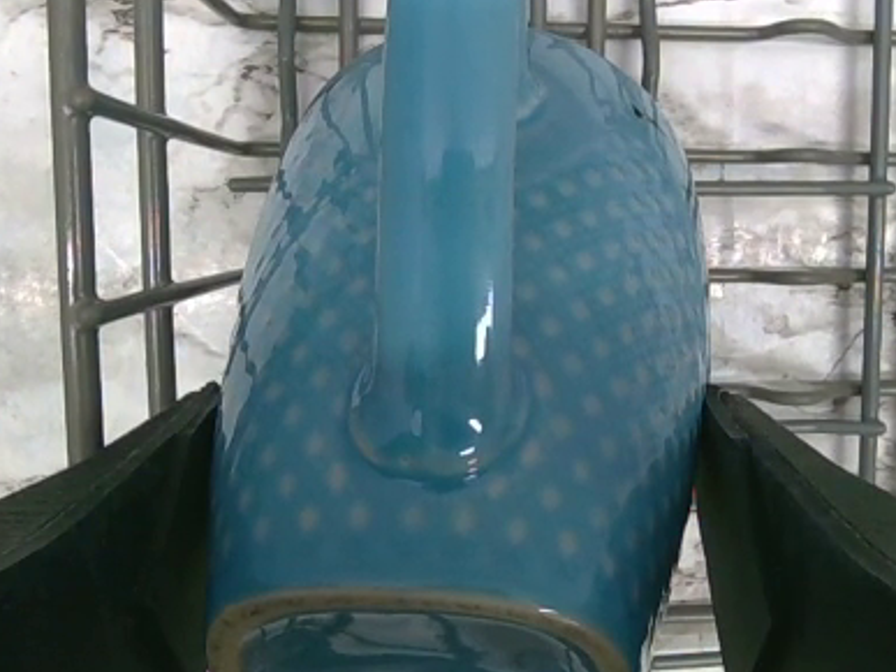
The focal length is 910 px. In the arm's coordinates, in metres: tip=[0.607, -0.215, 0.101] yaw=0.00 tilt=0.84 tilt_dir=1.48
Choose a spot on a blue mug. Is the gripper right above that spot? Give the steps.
Blue mug: pixel (468, 369)
Where the gripper would land: (469, 416)
Error right in the picture: about -0.003 m
Error up in the picture: about 0.014 m
Picture right, in the arm's axes = (cos(yaw), sin(yaw)) = (cos(0.00), sin(0.00)) = (1.000, 0.000)
Picture up, in the arm's axes = (-sin(yaw), cos(yaw)) = (0.000, 1.000)
Move = error right * picture right + error up * picture up = -0.003 * (1.000, 0.000) + 0.014 * (0.000, 1.000) = (-0.003, 0.014) m
Goal = tip + move = (0.607, -0.215) + (-0.003, 0.014) = (0.604, -0.201) m
Length of the move = sqrt((-0.003)^2 + 0.014^2) = 0.014 m
Lined up (within 0.02 m)? 0.014 < 0.02, so yes
